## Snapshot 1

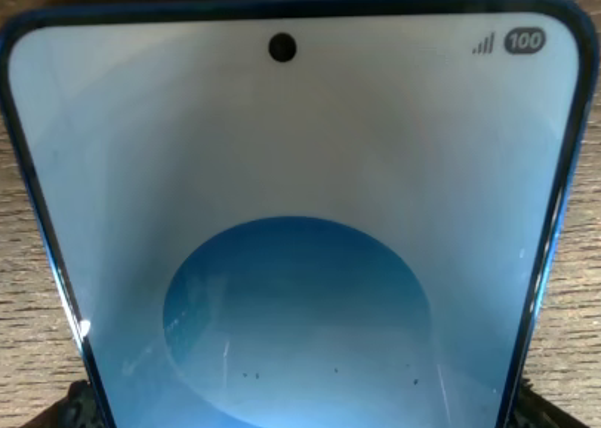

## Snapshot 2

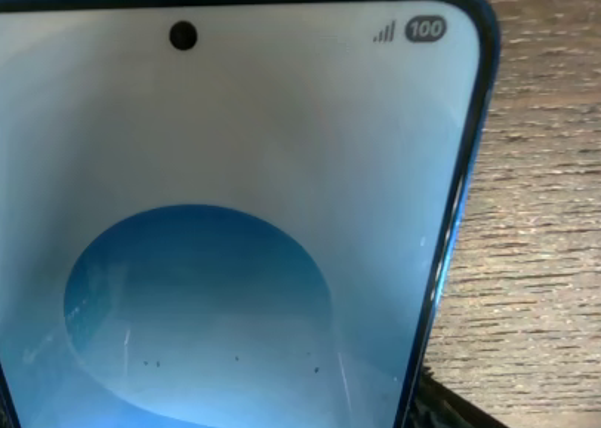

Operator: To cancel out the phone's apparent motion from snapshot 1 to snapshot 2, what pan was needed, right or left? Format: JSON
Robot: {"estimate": "left"}
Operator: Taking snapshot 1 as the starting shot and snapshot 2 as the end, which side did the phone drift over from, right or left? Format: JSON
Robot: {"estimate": "right"}
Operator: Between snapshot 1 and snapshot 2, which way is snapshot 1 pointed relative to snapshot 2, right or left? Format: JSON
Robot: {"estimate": "left"}
